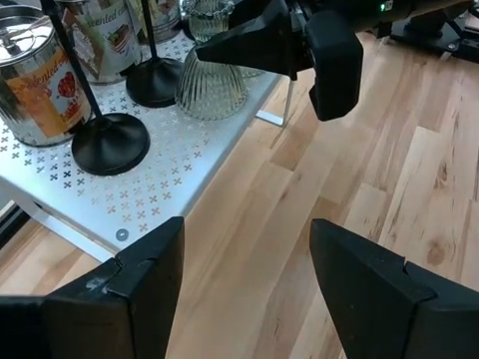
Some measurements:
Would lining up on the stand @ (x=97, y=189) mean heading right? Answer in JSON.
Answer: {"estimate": false}
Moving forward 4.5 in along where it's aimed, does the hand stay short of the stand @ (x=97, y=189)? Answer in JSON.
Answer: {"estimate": true}
